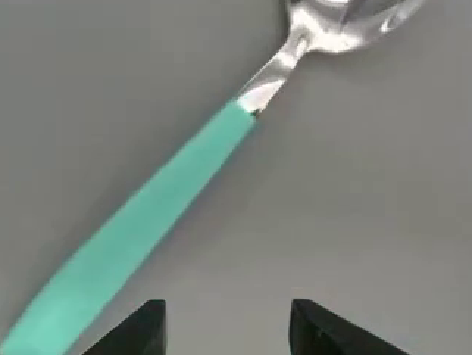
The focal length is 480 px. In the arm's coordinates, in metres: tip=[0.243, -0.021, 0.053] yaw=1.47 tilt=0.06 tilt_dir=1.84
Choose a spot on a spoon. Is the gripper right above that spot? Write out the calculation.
Spoon: pixel (346, 12)
Going straight down, the gripper lands at: (214, 234)
Offset right in the image ≈ 0.041 m
Offset up in the image ≈ 0.072 m
Image right, in the arm's axes = (cos(yaw), sin(yaw)) = (cos(1.47), sin(1.47)) = (0.101, 0.995)
Image up, in the arm's axes = (-sin(yaw), cos(yaw)) = (-0.995, 0.101)
Move = offset right × image right + offset up × image up = 0.041 × (0.101, 0.995) + 0.072 × (-0.995, 0.101) = (-0.067, 0.048) m
Target = tip + move = (0.243, -0.021) + (-0.067, 0.048) = (0.176, 0.027) m
Distance to move = √((-0.067)² + 0.048²) = 0.082 m
Lined up (within 0.02 m)? 0.082 ≥ 0.02, so no
